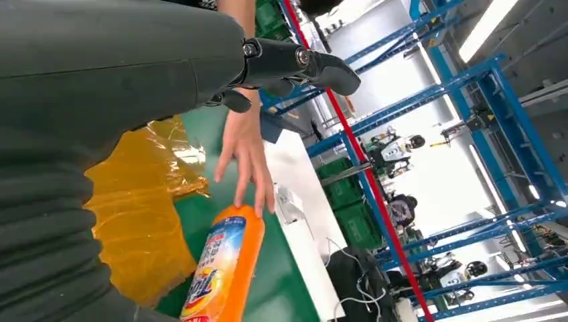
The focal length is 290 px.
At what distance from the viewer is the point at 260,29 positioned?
2.767m

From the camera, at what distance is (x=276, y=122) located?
875 mm
